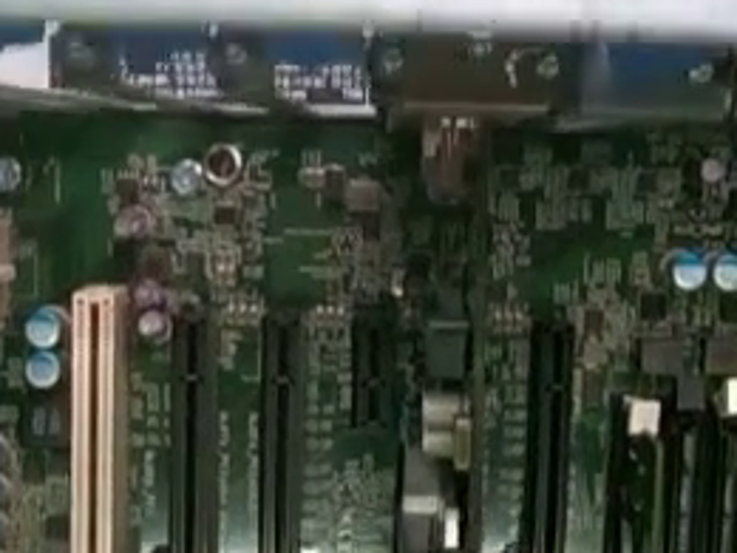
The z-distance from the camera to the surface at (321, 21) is 105 millimetres.
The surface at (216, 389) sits 260 millimetres from the camera.
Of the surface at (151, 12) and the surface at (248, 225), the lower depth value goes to the surface at (151, 12).
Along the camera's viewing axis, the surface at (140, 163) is 256 millimetres out.
